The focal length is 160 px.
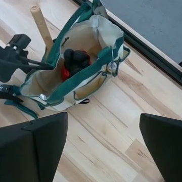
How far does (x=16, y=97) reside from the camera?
392 millimetres

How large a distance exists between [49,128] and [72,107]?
12.89 inches

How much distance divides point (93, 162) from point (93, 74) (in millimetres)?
214

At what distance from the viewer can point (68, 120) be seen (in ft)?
1.285

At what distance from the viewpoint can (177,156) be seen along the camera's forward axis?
0.073 meters

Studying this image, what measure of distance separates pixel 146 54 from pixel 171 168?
0.394 m

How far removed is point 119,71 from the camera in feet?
1.401

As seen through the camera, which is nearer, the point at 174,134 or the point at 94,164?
the point at 174,134

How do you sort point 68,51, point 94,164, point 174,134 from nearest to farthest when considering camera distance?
point 174,134, point 68,51, point 94,164

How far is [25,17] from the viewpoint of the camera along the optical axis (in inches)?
17.99

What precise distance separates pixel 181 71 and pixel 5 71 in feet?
1.312

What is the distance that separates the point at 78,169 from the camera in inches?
14.35

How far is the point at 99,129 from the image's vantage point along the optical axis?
38.9cm

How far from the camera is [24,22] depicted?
0.454 metres

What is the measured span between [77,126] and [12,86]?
0.601 ft

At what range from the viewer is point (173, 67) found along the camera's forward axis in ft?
1.391

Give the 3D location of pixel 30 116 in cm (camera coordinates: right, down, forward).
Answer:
(-14.3, 5.9, 38.9)

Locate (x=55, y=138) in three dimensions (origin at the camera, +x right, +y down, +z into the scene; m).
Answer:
(-0.017, 0.023, 0.082)

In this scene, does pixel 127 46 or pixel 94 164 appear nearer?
pixel 94 164

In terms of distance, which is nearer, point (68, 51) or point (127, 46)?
point (68, 51)

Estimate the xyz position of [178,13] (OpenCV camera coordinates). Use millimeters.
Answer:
(788, -697, 1501)

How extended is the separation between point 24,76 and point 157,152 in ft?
1.270

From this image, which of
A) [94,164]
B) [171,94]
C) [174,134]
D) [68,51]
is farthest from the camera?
[171,94]
